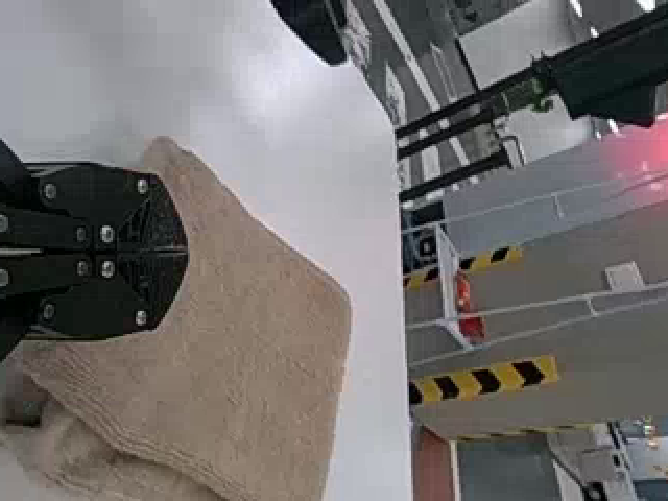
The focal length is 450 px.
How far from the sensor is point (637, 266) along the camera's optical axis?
6.334 feet

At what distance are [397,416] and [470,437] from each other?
2.447 meters

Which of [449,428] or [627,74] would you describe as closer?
[627,74]

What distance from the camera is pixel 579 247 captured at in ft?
6.978

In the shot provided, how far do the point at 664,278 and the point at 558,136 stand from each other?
26.658 feet

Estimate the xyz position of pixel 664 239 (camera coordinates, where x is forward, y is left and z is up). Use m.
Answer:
(1.931, -1.433, 0.050)

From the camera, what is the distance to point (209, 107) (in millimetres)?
372

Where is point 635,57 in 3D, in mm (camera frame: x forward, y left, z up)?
(1702, -1154, 739)

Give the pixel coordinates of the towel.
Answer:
[249,314]

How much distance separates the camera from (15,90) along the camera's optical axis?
23.4cm

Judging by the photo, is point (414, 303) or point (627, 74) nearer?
point (627, 74)

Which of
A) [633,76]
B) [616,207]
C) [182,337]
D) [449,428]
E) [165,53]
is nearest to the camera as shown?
[182,337]

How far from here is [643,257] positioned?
193.4 cm

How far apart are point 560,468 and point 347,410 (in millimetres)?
6939

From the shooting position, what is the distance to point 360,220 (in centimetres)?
55.9

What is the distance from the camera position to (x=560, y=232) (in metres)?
2.227

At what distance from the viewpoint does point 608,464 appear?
689.1 cm

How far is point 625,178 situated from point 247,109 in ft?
7.186
